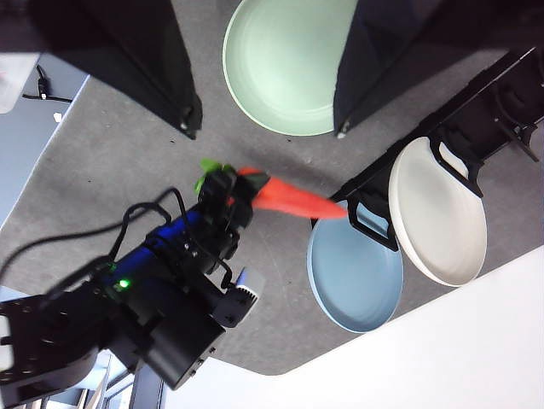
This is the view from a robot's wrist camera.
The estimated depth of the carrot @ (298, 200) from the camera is 19 inches.
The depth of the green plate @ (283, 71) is 19 inches.
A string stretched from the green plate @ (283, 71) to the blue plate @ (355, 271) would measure 13 inches.
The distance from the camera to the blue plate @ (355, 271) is 24 inches.
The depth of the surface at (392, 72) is 3 inches.
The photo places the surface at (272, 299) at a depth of 33 inches.
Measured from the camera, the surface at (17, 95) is 20 inches away.
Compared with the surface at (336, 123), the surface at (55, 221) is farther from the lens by 21 inches.
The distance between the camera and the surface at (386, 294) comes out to 25 inches.
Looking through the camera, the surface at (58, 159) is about 22 inches away.
